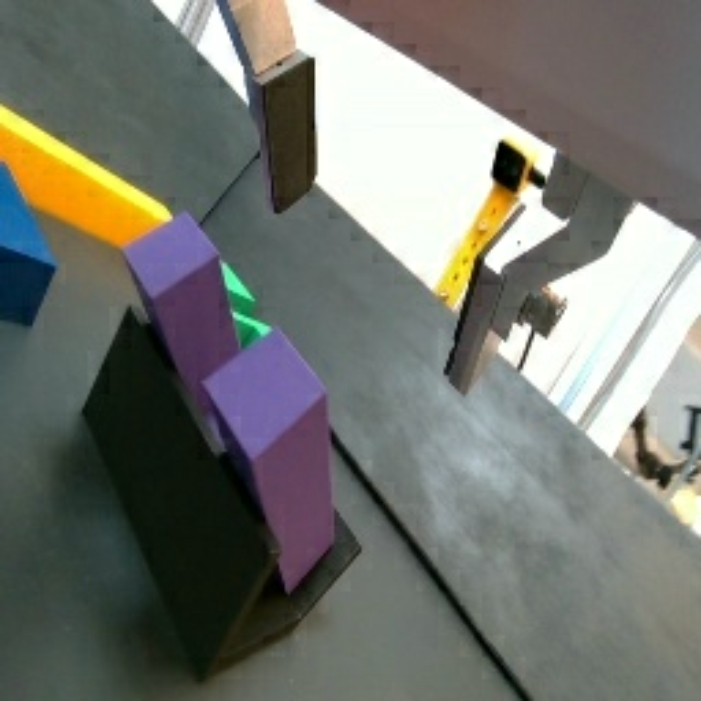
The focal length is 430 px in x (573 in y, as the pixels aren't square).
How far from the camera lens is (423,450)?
400mm

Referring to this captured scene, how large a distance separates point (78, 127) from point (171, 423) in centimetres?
35.8

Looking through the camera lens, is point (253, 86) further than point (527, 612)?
No

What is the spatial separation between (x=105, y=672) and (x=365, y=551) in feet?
0.642

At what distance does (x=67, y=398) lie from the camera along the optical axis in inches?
8.27

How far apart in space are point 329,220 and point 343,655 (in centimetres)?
43.8

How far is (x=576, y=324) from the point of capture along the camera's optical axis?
51.8 centimetres

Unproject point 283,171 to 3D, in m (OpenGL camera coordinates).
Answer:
(-0.021, 0.049, -0.152)

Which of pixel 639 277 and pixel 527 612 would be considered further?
pixel 639 277

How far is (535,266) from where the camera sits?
94mm

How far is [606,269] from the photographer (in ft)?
1.668

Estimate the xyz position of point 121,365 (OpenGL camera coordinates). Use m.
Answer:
(-0.103, -0.004, -0.199)

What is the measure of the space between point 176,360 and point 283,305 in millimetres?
312

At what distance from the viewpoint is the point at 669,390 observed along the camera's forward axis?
2.179m

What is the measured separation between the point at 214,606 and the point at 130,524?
0.054m

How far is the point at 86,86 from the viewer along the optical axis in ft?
1.401

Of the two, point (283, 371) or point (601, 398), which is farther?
point (601, 398)

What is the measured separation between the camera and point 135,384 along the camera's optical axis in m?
0.193

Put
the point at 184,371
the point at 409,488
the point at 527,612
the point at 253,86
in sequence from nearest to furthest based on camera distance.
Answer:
the point at 253,86, the point at 184,371, the point at 527,612, the point at 409,488

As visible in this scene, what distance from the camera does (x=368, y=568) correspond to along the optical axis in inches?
11.46

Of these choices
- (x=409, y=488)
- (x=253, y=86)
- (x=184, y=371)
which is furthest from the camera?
(x=409, y=488)

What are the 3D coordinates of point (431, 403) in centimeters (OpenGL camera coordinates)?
(8.9, -3.8, -42.8)

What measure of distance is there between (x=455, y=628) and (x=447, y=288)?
330 mm
